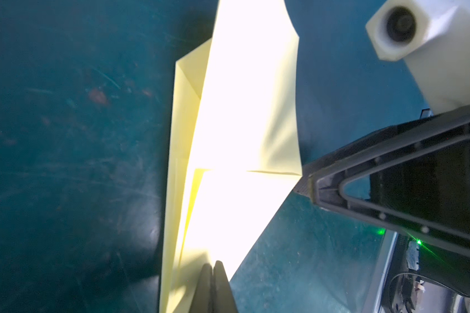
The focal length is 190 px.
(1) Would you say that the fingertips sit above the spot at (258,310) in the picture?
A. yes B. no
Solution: A
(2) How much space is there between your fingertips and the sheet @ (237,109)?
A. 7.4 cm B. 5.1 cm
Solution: A
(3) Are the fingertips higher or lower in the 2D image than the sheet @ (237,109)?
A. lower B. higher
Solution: A
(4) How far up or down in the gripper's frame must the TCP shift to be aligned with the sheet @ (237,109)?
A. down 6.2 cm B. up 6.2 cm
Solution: B
